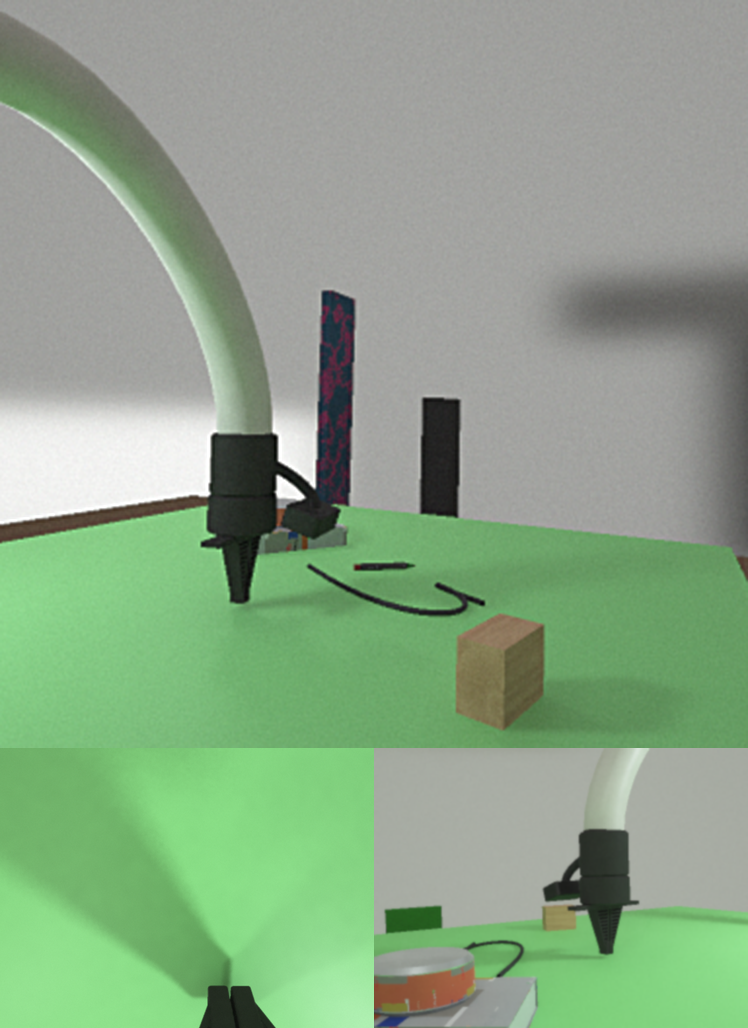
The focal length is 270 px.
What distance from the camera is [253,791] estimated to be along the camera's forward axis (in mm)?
78

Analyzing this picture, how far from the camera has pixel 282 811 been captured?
80 mm

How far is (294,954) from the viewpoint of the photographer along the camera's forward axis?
95 mm

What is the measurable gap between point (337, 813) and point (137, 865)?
2.48 inches

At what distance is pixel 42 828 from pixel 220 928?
0.213 feet

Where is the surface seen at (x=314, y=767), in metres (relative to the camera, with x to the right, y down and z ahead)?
(0.036, -0.034, 0.076)

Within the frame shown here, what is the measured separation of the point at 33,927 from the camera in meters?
0.093

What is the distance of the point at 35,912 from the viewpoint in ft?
0.300

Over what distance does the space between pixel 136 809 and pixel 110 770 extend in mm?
13

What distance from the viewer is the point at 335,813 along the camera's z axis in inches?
3.14

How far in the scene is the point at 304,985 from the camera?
0.324 feet

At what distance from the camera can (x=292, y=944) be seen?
0.307ft

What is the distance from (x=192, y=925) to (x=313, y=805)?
0.175ft

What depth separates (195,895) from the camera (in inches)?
3.49

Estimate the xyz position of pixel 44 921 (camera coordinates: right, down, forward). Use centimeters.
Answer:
(-4.8, 1.1, 9.2)

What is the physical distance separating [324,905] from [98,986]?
85 millimetres

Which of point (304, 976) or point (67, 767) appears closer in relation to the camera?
point (67, 767)

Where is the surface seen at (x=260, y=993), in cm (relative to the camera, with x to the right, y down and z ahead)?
(2.7, 3.9, 10.0)

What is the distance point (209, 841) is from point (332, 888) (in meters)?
0.043
